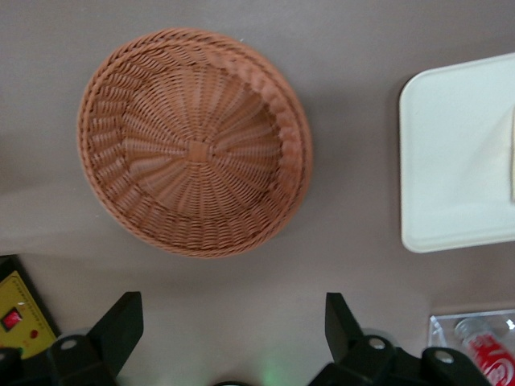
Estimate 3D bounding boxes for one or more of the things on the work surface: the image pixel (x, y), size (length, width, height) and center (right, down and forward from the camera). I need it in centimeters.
1. brown wicker basket: [196, 144], [28.3, 28.0, 5.8], [-7.8, -5.2, 41.3] cm

